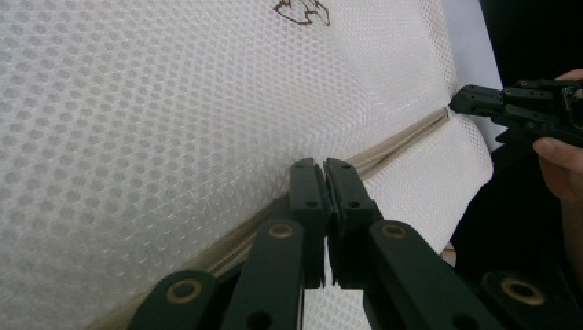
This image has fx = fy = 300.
1. Guess how far the spot at pixel (201, 292) is from the lens. Use inches.
2.2
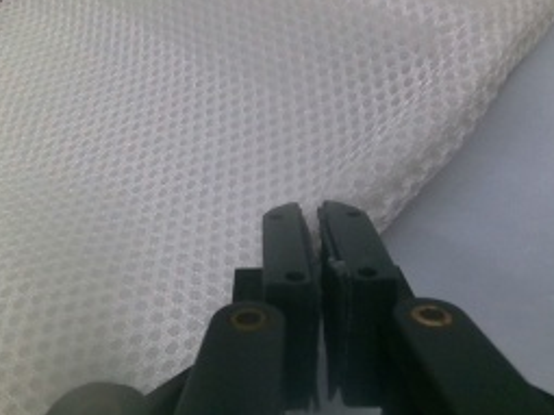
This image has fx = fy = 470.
2. Guess how far the spot at pixel (337, 235) is from the lens. Use inches.
3.4
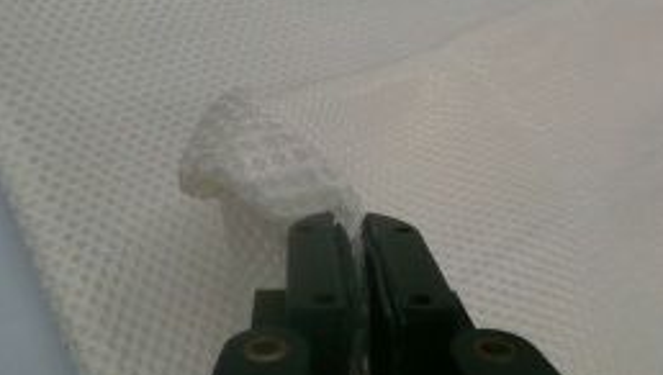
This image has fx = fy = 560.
3. Guess how far the spot at pixel (433, 75) is from the lens. Use inches.
9.2
